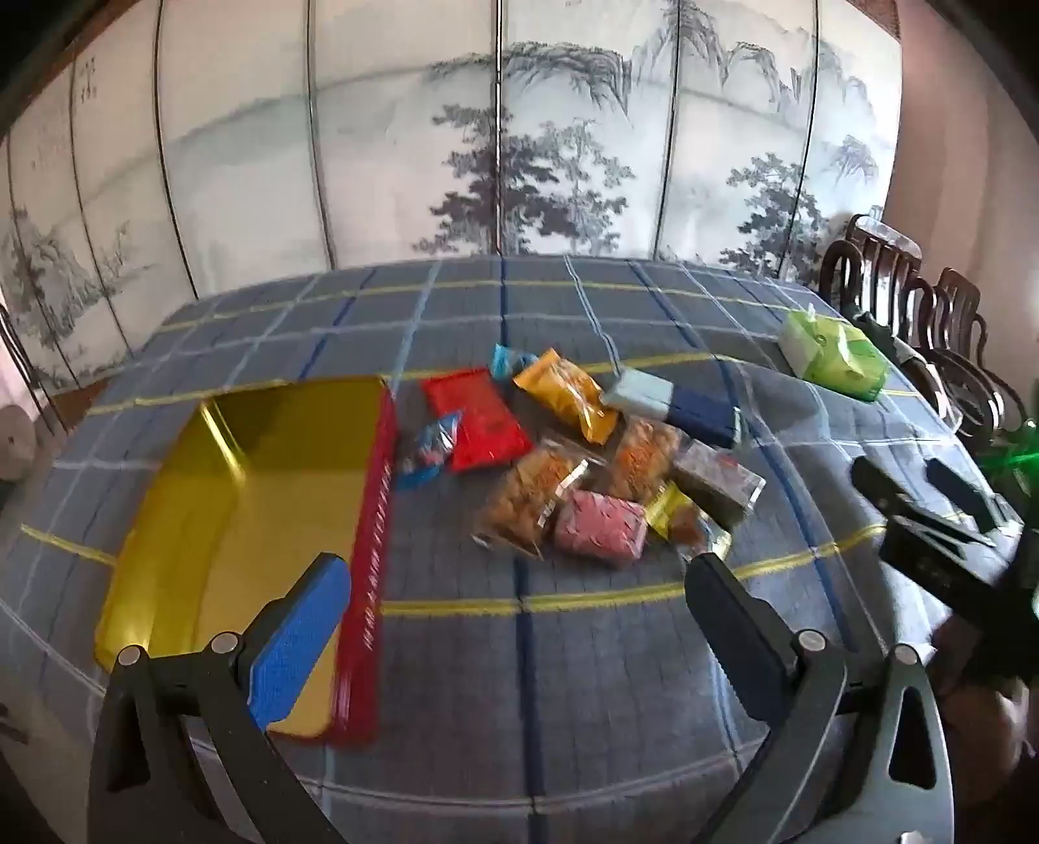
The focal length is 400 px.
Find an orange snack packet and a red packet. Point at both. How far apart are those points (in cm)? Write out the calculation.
Orange snack packet: at (557, 382), depth ≈ 27.3 cm
Red packet: at (492, 437), depth ≈ 24.9 cm
Difference across the image ≈ 5.8 cm
Depth difference = 27.3 − 24.9 = 2.4 cm
Distance = √(difference across the image² + depth difference²) = √(5.8² + 2.4²) = 6.3 cm
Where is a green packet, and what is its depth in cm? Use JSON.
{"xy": [828, 352], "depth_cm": 30.4}
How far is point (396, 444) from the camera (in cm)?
25.8
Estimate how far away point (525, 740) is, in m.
0.130
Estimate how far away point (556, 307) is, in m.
0.422
